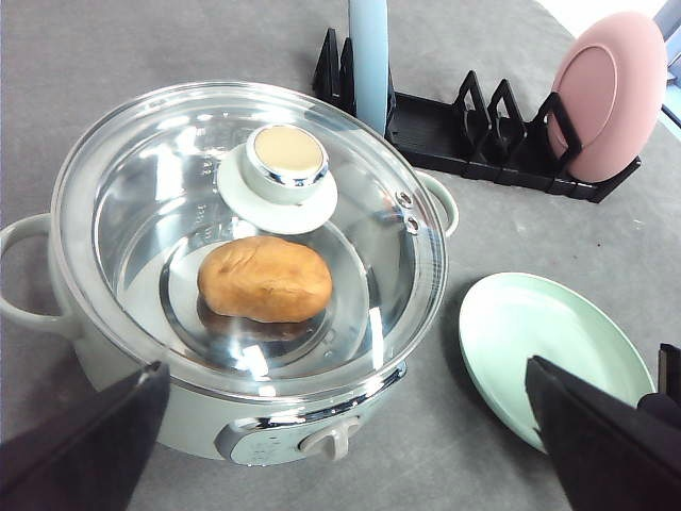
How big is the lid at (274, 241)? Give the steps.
Real span ≈ 23.9 cm
Endpoints: (52, 241), (442, 241)
Span in the image = 442 − 52 = 390 px
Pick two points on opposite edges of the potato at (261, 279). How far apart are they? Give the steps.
Real span ≈ 9.2 cm
Endpoints: (198, 279), (331, 279)
Span in the image = 331 − 198 = 133 px
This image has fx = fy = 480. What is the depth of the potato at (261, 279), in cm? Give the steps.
Distance = focal length × real span ÷ span in the image = 480 × 9.2 ÷ 133 = 33.2 cm
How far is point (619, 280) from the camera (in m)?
0.599
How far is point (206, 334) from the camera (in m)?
0.368
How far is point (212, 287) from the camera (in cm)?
33.1
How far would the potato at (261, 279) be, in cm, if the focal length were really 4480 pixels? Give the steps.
Distance = focal length × real span ÷ span in the image = 4480 × 9.2 ÷ 133 = 309.9 cm
